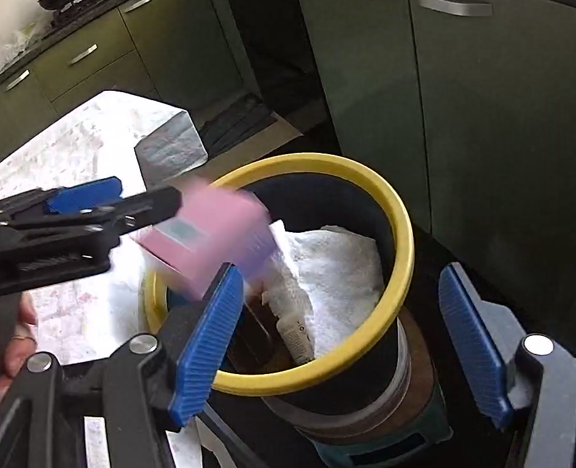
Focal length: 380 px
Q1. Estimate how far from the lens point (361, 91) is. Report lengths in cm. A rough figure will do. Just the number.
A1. 81

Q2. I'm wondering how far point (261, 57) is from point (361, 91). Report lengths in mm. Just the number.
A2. 640

